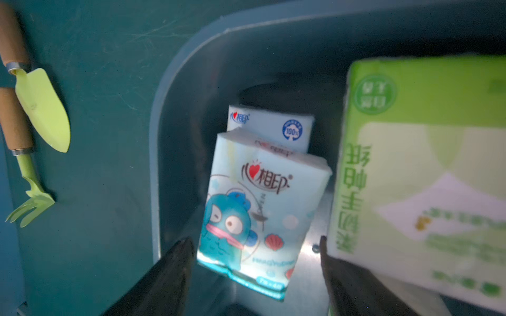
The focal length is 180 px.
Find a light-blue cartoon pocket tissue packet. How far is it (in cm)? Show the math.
Pixel: (262, 207)
Edge pixels: (207, 193), (307, 232)
Apparent span = sqrt((307 - 207)^2 + (232 - 193)^2) = 107 px
Actual span ≈ 4.8 cm
Depth = focal length * actual span / apparent span = 180 * 4.8 / 107 = 8.1 cm
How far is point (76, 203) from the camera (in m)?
0.240
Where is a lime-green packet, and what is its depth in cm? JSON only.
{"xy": [427, 169], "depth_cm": 5.6}
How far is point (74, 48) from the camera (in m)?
0.196
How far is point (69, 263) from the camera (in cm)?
27.3
